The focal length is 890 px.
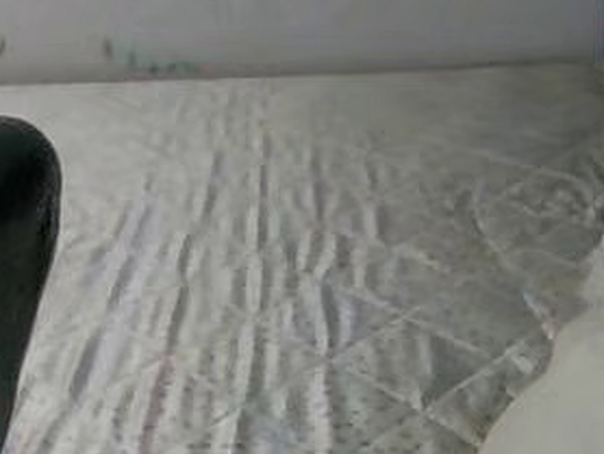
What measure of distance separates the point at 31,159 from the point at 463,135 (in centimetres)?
116.8

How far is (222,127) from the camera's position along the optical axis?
4.249ft

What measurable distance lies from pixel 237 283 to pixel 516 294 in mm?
274

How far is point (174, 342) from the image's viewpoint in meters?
0.81

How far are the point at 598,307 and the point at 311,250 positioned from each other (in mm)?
366

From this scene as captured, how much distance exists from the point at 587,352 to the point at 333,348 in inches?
11.58

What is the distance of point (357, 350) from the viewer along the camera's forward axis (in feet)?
2.62

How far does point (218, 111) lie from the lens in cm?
135.3

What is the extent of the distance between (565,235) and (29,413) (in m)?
0.58

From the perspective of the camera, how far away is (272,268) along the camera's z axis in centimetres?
93.0

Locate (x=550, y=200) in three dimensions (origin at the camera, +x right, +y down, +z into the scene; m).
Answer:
(0.290, -0.032, 1.044)

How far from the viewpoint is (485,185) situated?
3.559ft

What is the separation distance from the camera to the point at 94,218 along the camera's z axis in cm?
103.7

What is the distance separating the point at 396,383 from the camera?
756mm

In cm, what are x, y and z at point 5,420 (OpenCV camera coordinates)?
(-3.0, 1.9, 9.2)

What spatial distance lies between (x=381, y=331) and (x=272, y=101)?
25.41 inches

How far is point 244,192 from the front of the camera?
1093 mm

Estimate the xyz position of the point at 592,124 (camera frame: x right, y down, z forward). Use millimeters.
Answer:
(408, -145, 1245)
